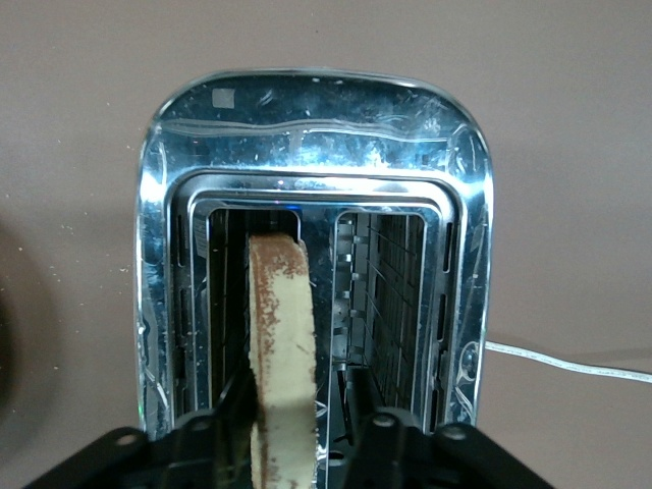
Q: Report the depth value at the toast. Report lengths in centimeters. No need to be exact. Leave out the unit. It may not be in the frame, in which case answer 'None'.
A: 13
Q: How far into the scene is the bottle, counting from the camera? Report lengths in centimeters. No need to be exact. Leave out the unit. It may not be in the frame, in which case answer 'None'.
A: None
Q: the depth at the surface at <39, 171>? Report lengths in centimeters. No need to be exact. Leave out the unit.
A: 32
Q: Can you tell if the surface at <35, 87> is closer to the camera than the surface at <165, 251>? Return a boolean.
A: false
